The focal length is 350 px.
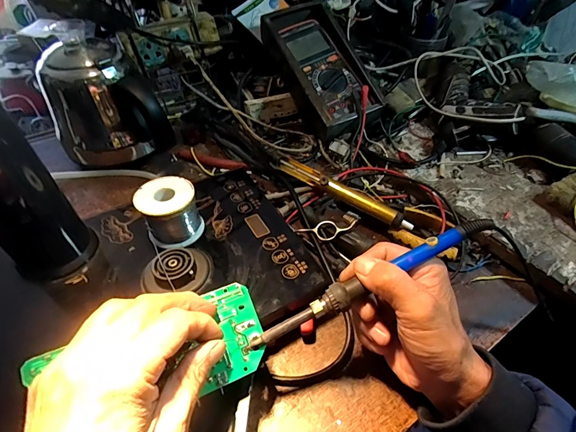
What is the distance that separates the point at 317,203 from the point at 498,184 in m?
0.243

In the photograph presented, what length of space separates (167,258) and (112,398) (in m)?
0.153

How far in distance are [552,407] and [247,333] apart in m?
0.231

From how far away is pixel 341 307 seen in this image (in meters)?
0.257

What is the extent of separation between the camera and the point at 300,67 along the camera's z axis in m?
0.520

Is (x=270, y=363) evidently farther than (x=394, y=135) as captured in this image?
No

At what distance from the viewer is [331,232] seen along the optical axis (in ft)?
1.309

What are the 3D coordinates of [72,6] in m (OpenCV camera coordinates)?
(-0.253, -0.250, 0.446)

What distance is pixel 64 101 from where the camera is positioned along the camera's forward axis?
46.5 cm

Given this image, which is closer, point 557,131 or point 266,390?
point 266,390

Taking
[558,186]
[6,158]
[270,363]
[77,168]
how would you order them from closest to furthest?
[6,158], [270,363], [558,186], [77,168]

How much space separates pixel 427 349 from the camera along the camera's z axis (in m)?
0.234

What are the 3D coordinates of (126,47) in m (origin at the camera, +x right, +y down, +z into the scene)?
(-0.216, -0.229, 0.499)

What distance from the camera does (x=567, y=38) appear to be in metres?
0.798

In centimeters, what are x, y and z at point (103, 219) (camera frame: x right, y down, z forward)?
(-19.0, 0.4, 38.8)

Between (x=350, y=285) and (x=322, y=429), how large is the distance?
125 mm

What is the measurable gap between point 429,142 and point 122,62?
0.435m

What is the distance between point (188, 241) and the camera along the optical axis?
0.358 metres

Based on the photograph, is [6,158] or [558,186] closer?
[6,158]

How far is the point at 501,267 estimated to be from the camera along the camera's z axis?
380mm

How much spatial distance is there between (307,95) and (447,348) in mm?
385

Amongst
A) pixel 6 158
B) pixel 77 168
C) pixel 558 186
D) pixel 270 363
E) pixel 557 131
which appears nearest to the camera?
pixel 6 158

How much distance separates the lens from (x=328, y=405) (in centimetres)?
29.5
